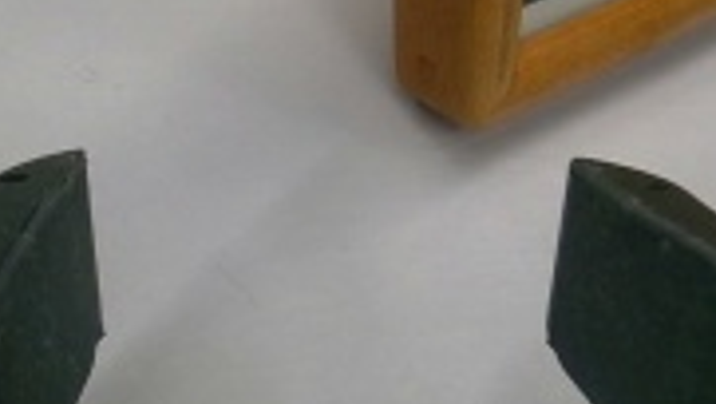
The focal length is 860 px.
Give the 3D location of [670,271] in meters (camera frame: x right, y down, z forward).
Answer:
(0.028, 0.006, 0.080)

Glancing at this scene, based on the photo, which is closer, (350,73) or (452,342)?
(452,342)

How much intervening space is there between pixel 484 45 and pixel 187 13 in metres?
0.059

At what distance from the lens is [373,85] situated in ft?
0.559

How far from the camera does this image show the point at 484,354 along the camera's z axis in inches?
5.73

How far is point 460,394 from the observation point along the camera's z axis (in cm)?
14.1

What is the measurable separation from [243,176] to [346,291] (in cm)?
2.8

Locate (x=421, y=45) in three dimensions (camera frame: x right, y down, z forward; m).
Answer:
(0.011, -0.027, 0.155)

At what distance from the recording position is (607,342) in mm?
91

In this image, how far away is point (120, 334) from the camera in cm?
13.0

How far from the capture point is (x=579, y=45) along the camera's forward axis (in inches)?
6.42

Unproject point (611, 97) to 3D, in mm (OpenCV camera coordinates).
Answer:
(52, -21, 185)

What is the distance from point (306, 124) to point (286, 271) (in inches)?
1.22

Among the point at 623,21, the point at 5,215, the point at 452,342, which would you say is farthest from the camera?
the point at 623,21

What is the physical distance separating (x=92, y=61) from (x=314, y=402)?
75mm

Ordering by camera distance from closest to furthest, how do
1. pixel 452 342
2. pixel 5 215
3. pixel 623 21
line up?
pixel 5 215
pixel 452 342
pixel 623 21

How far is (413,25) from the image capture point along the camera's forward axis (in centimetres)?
15.4

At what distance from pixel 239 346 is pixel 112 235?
2.8 centimetres

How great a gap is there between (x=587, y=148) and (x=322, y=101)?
5.4cm

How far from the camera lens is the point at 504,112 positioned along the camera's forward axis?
158mm

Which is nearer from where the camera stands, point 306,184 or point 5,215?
point 5,215

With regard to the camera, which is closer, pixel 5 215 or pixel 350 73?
pixel 5 215

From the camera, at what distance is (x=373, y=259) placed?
0.491 ft
